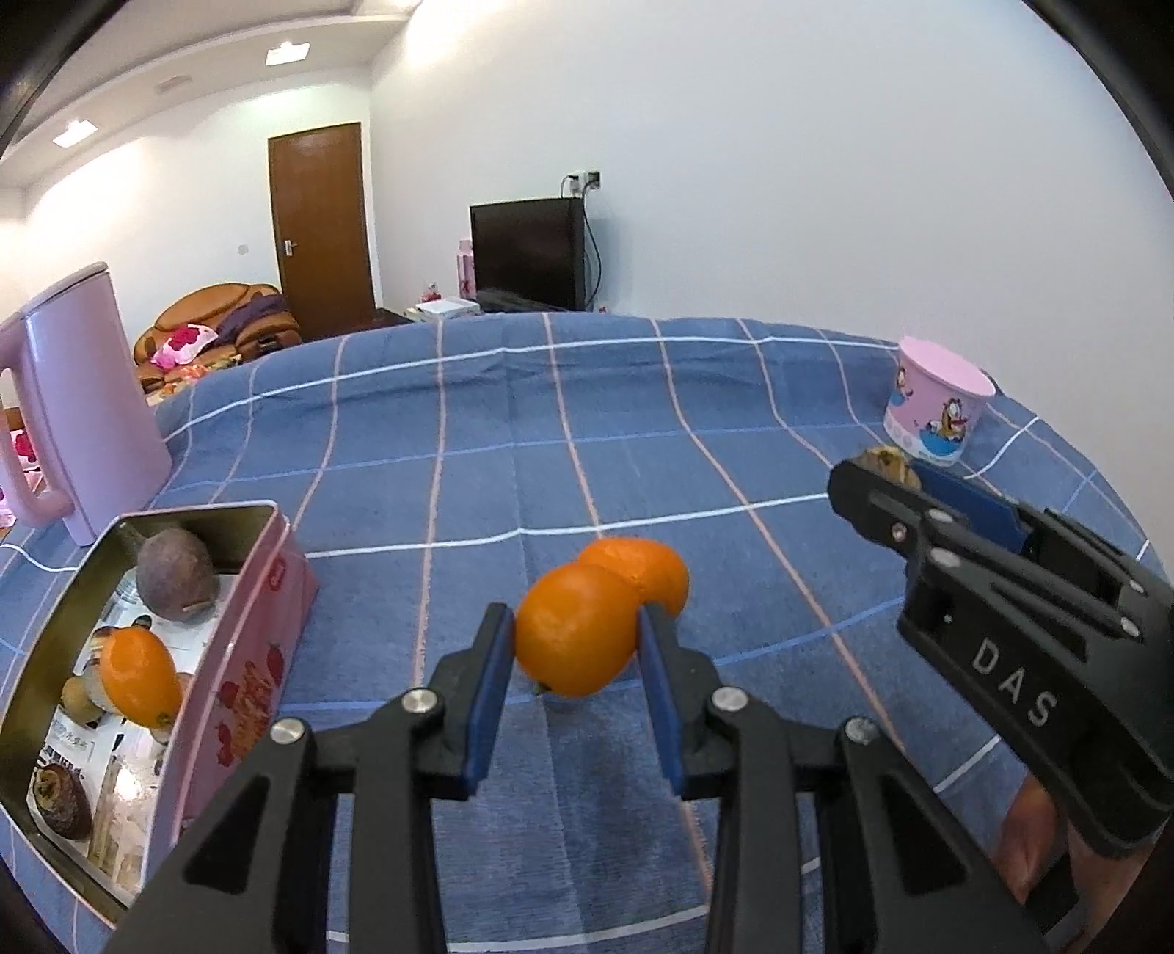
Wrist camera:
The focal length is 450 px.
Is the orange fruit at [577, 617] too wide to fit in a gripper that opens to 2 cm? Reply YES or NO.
YES.

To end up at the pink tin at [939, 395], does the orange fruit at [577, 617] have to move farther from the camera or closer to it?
farther

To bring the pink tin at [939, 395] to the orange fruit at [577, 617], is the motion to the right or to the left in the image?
left

